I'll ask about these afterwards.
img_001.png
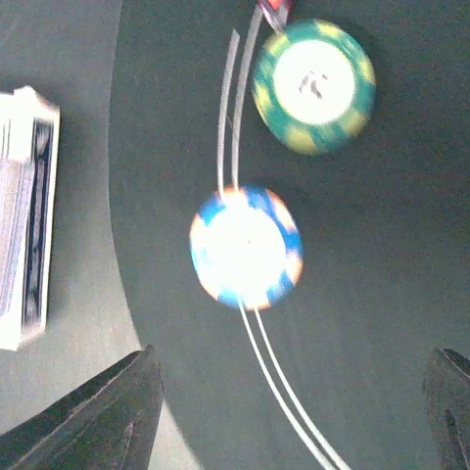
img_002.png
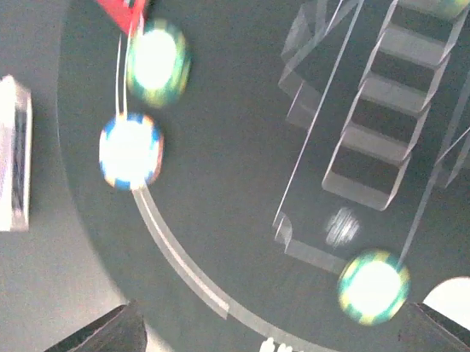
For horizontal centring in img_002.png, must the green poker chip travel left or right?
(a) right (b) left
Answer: (a)
